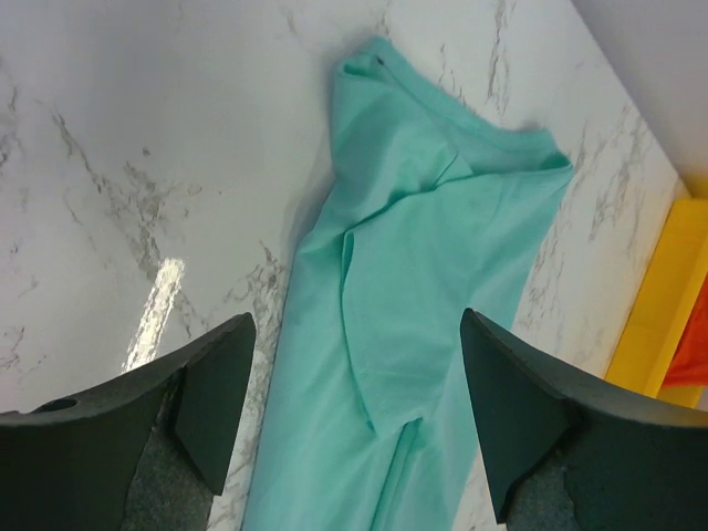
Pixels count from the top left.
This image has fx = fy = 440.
- Please tell me the depth of the spot at (79, 193) as seen from the camera.
a: 0.100 meters
b: 0.057 meters
c: 0.033 meters
d: 0.173 meters
- d
- What's the range from the camera to the spot at (565, 471)?
a: 0.072 meters
b: 0.142 meters
c: 0.101 meters
d: 0.051 meters
- a
- how far away is the spot at (437, 49) from the camera in this shot
a: 0.134 meters
b: 0.069 meters
c: 0.260 meters
d: 0.504 meters
- c
- Could you estimate how far the spot at (550, 172) is from the camera?
a: 0.037 meters
b: 0.155 meters
c: 0.317 meters
d: 0.076 meters
- c
- depth of the spot at (402, 498)
a: 0.051 meters
b: 0.098 meters
c: 0.187 meters
d: 0.358 meters
- d
- Which sits closer to the camera, the spot at (292, 33) or the spot at (505, 320), in this frame?
a: the spot at (505, 320)
b: the spot at (292, 33)
- b
- how far is the spot at (565, 471) from the spot at (505, 320) in real life
a: 0.138 meters
b: 0.304 meters
c: 0.205 meters
- b
